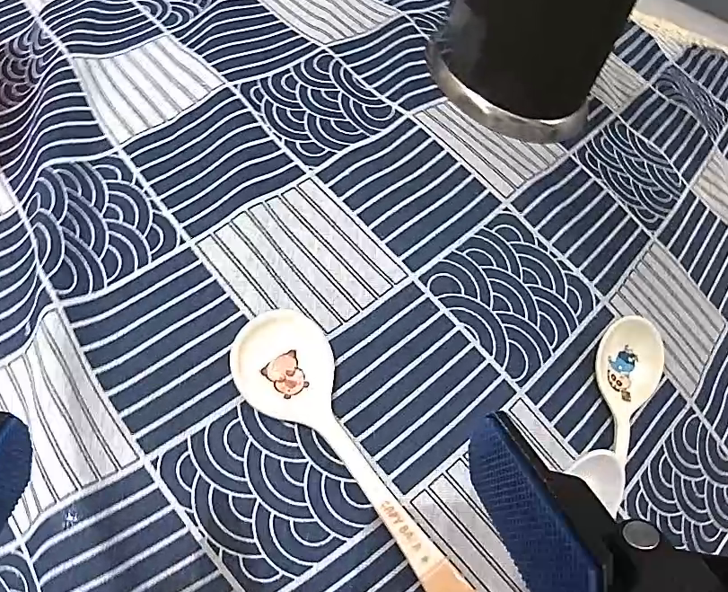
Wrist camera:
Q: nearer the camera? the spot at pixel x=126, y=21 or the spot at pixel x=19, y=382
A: spot at pixel x=19, y=382
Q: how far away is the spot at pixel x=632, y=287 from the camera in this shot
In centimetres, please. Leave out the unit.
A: 28.9
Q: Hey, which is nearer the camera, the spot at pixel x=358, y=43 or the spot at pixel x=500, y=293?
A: spot at pixel x=500, y=293
